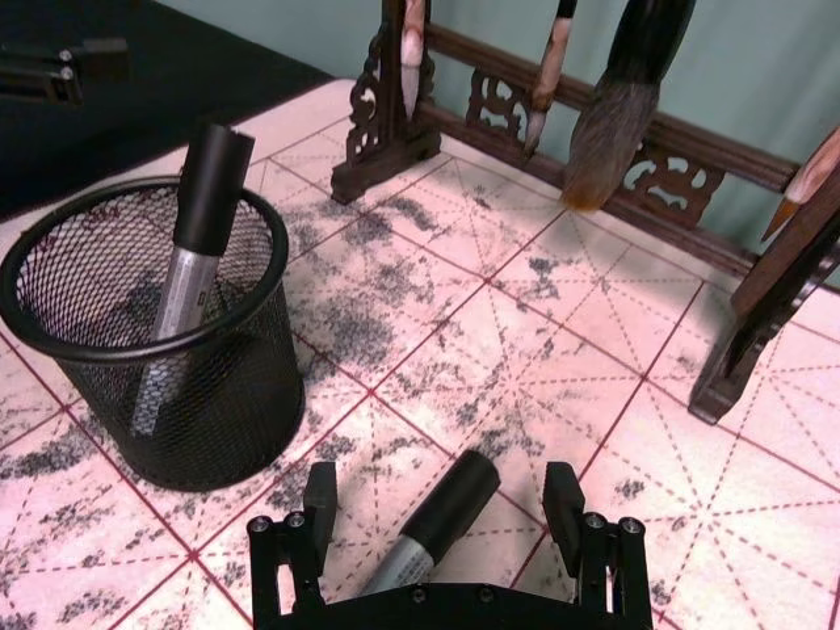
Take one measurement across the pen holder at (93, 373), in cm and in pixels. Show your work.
Real size ~ 12.8 cm
Edge pixels: (78, 197), (290, 438)
Size in pixels = sqrt((290 - 78)**2 + (438 - 197)**2) = 321 px
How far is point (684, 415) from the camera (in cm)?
25.7
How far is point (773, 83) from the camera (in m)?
0.298
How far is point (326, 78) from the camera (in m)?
0.477
